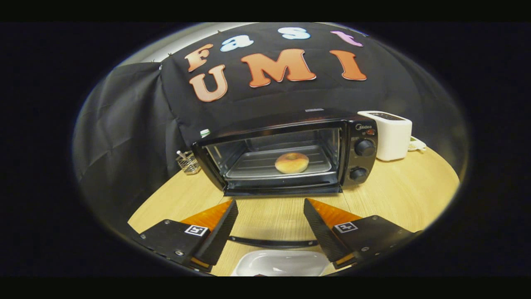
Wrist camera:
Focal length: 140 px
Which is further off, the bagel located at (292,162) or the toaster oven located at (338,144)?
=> The bagel sits farther back.
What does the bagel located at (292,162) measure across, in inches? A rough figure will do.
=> 3 in wide.
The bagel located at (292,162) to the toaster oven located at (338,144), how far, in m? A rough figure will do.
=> Close to 0.11 m.
